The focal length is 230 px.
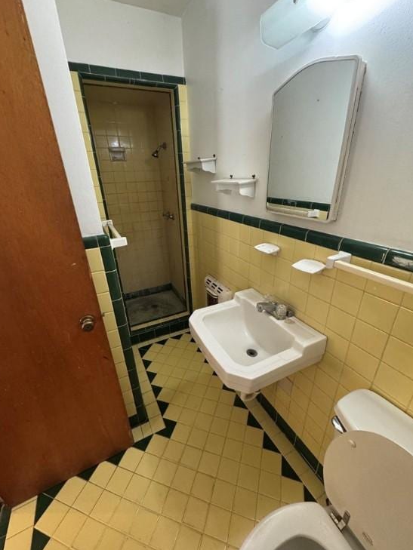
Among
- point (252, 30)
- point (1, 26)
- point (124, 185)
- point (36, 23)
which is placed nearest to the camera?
point (1, 26)

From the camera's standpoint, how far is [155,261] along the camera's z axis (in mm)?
2924

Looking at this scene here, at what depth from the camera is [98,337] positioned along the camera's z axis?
3.08 feet

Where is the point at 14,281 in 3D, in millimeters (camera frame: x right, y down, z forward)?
(-628, 23, 737)

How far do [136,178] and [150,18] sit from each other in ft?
4.20

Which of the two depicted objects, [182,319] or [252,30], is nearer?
[252,30]

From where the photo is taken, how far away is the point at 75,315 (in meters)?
0.87

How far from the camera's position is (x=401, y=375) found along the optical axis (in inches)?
27.7

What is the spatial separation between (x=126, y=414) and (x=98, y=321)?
62 centimetres

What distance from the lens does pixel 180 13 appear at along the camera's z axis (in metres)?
1.54

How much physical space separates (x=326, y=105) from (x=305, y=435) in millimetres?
1478

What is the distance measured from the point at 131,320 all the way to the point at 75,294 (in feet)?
5.13

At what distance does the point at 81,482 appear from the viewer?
1166mm

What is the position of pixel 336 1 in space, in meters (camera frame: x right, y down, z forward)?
(0.36, -0.76, 0.63)

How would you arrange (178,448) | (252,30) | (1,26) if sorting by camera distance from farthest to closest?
1. (178,448)
2. (252,30)
3. (1,26)

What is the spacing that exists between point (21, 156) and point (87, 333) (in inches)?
24.9

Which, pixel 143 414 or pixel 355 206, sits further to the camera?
pixel 143 414

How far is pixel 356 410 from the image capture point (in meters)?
0.73

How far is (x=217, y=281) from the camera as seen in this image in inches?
69.8

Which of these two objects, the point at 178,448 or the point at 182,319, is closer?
the point at 178,448

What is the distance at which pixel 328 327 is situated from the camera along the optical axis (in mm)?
924

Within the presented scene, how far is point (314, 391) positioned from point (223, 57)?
1.80 meters

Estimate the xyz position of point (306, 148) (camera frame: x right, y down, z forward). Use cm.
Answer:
(39, -49, 89)
